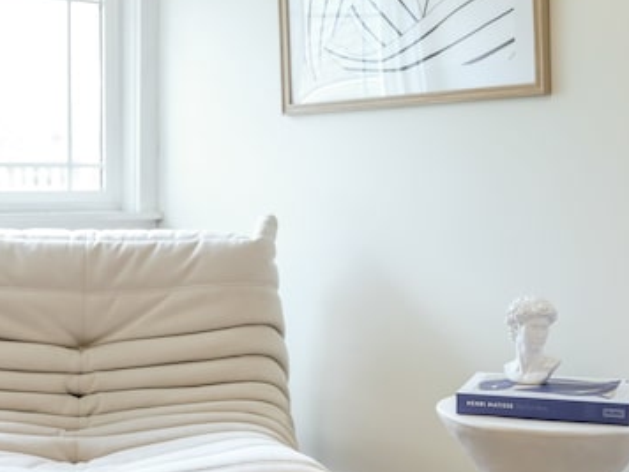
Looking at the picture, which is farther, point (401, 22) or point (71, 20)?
point (71, 20)

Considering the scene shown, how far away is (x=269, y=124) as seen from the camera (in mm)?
2924

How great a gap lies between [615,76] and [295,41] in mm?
931

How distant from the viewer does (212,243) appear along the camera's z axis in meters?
2.54

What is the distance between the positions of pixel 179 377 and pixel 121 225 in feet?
3.09

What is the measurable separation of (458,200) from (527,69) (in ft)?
1.15

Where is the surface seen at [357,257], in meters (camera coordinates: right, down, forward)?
(0.11, 0.05, 2.71)

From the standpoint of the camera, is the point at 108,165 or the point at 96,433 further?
the point at 108,165

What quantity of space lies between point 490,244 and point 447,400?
0.45 m

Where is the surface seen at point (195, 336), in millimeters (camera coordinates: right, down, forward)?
(-272, 230, 2430)

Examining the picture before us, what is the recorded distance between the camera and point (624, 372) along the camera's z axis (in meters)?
2.20

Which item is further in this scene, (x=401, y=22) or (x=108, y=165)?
(x=108, y=165)

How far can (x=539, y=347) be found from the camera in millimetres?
2066

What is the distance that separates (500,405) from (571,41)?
0.80m

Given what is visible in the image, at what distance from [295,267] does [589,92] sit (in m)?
0.98

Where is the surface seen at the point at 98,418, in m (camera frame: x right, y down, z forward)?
(-0.47, 0.39, 2.31)

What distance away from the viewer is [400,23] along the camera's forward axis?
254cm

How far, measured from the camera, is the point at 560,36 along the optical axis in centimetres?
227

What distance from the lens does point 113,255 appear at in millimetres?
2505

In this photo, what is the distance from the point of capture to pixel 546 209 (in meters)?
2.31

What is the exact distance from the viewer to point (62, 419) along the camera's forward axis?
7.54 ft
